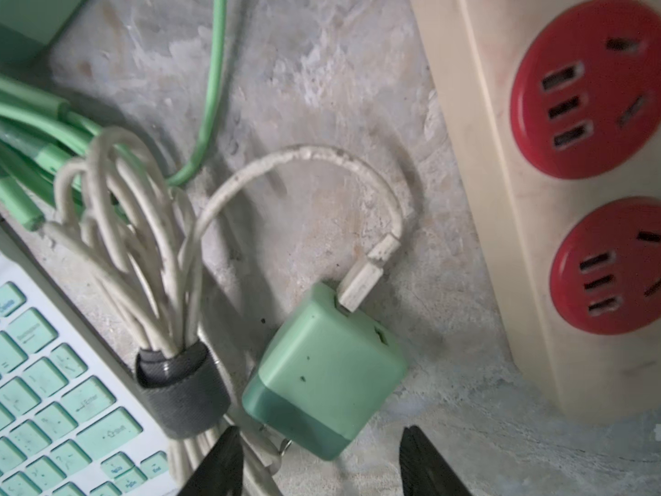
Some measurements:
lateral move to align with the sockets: right: 7cm
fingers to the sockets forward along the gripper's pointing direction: 2cm
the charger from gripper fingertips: 2cm
